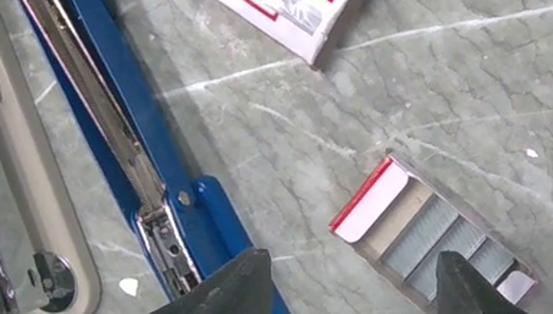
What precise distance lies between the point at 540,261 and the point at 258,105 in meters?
0.123

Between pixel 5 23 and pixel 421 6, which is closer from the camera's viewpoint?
pixel 421 6

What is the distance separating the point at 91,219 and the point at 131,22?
0.291 ft

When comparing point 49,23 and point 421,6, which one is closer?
point 421,6

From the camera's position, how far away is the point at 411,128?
0.229m

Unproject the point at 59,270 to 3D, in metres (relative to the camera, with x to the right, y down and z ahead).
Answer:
(-0.093, 0.050, 0.288)

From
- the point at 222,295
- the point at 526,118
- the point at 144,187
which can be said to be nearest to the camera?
the point at 222,295

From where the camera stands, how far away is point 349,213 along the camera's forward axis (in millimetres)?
233

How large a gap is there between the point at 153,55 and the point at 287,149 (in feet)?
0.224

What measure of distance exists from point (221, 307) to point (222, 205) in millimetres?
154

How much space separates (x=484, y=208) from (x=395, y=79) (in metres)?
0.058

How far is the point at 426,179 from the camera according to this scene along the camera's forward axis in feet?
0.744

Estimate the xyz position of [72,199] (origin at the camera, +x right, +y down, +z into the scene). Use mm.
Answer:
(-89, 19, 294)

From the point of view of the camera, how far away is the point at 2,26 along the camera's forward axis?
29.2cm

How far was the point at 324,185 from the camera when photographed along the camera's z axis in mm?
246

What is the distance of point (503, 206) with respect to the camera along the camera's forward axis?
21.9cm

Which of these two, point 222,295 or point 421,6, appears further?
point 421,6

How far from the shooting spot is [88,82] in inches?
9.86

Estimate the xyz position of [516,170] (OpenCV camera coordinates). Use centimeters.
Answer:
(8.7, 0.5, 21.6)

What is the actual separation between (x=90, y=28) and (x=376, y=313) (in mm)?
154

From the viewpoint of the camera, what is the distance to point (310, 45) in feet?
0.745

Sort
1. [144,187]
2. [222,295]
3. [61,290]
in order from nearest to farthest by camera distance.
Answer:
1. [222,295]
2. [144,187]
3. [61,290]

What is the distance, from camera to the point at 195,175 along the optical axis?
0.267m
